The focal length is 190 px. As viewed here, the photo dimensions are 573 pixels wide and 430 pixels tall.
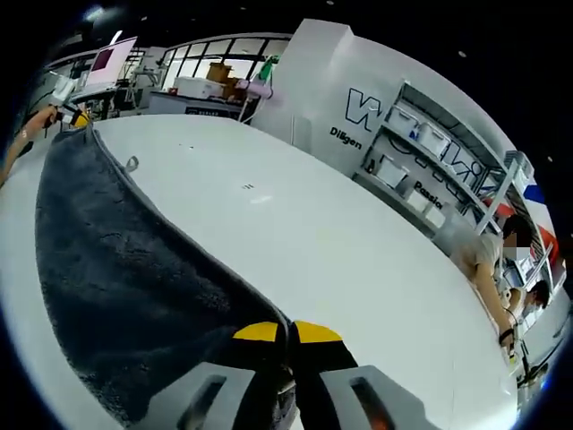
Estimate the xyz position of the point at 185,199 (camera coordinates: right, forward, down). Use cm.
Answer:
(-13.9, 23.1, -4.2)

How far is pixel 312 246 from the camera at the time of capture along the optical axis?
0.874 ft

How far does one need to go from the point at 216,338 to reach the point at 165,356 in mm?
39

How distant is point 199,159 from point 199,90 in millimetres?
1960

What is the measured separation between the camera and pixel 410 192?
167.1cm

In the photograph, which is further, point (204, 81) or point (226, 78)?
point (226, 78)

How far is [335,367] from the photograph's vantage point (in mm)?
61

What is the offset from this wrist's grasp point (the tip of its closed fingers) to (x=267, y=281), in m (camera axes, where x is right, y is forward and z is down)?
(-0.031, 0.059, -0.002)

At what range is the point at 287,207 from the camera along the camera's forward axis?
0.329 m

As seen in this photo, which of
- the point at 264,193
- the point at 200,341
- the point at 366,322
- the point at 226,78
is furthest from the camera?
the point at 226,78

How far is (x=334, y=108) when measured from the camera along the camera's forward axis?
2.070 m

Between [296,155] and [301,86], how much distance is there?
209.0cm

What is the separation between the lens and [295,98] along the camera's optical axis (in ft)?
6.929

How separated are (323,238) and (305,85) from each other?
258.4 centimetres

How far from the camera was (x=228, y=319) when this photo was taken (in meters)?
0.120

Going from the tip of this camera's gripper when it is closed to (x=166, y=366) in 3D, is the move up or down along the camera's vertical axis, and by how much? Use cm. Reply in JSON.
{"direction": "down", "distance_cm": 2.8}

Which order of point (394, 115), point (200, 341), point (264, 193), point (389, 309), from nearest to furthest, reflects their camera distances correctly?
1. point (200, 341)
2. point (389, 309)
3. point (264, 193)
4. point (394, 115)

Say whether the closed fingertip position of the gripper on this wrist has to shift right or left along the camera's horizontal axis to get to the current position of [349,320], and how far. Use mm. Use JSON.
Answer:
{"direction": "right", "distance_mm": 58}

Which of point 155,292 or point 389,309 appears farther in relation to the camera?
point 389,309

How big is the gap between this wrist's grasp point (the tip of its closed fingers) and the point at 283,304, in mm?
50

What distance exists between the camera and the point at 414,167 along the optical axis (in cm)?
191.5

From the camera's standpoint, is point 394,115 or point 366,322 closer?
point 366,322

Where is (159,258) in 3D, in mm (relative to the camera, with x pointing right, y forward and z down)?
(-106, 131, 24)

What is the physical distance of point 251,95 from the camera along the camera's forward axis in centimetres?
188.8

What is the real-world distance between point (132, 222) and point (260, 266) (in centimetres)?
15.1

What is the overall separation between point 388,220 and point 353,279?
0.403 meters

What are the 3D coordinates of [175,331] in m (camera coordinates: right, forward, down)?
(-0.074, 0.095, 0.067)
